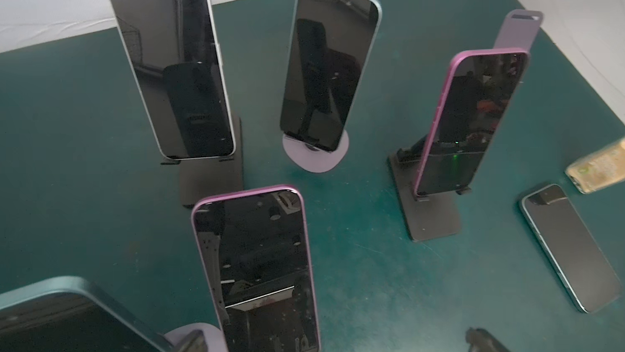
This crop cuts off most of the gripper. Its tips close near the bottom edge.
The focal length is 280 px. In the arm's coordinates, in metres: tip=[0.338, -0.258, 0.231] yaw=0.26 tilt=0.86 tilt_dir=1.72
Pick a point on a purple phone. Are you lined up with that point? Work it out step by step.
Purple phone: at (256, 282)
Spot straight below the gripper: (310, 328)
Gap right in the image ≈ -0.041 m
Gap up in the image ≈ 0.029 m
Image right, in the arm's axes = (cos(yaw), sin(yaw)) = (cos(0.26), sin(0.26)) = (0.966, 0.257)
Image up, in the arm's axes = (-sin(yaw), cos(yaw)) = (-0.257, 0.966)
Move = gap right * image right + gap up * image up = -0.041 * (0.966, 0.257) + 0.029 * (-0.257, 0.966) = (-0.047, 0.017) m
Target = tip + move = (0.338, -0.258) + (-0.047, 0.017) = (0.291, -0.241) m
Length of the move = sqrt((-0.047)^2 + 0.017^2) = 0.050 m
Lined up (within 0.02 m)? 0.050 >= 0.02, so no
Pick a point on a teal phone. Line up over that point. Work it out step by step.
Teal phone: at (48, 351)
Spot straight below the gripper: (310, 328)
Gap right in the image ≈ -0.133 m
Gap up in the image ≈ -0.006 m
Image right, in the arm's axes = (cos(yaw), sin(yaw)) = (cos(0.26), sin(0.26)) = (0.966, 0.257)
Image up, in the arm's axes = (-sin(yaw), cos(yaw)) = (-0.257, 0.966)
Move = gap right * image right + gap up * image up = -0.133 * (0.966, 0.257) + (-0.006) * (-0.257, 0.966) = (-0.127, -0.040) m
Target = tip + move = (0.338, -0.258) + (-0.127, -0.040) = (0.211, -0.298) m
Length of the move = sqrt((-0.127)^2 + (-0.040)^2) = 0.133 m
Lined up before moving (within 0.02 m)? 0.133 >= 0.02, so no
